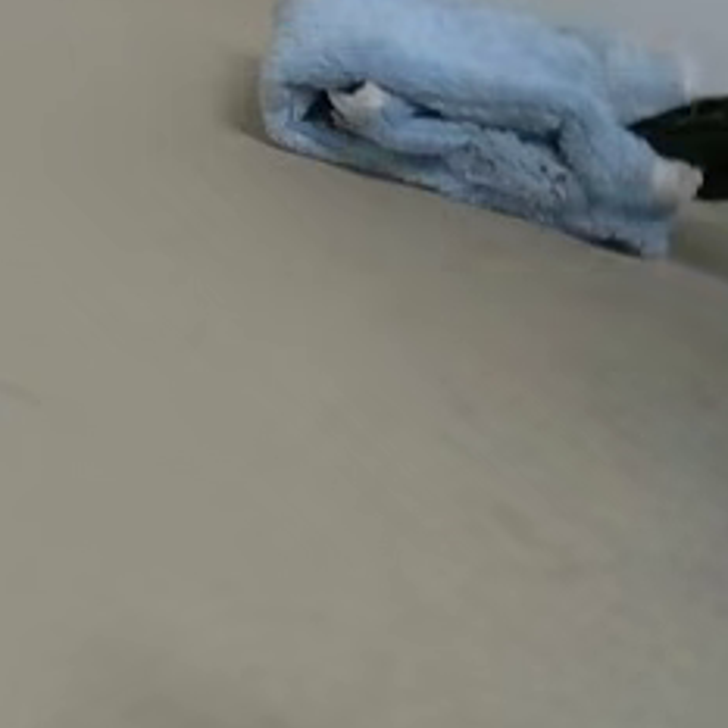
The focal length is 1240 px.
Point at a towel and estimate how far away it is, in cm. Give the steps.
Pixel: (476, 114)
Endpoints: (271, 41), (675, 162)
Apparent size = sqrt((675 - 271)**2 + (162 - 41)**2) = 422 px
Real size ~ 14.3 cm
Depth = focal length * real size / apparent size = 1240 * 14.3 / 422 = 42.0 cm
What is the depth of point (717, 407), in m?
0.311
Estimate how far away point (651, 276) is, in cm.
38.0
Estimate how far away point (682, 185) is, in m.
0.408
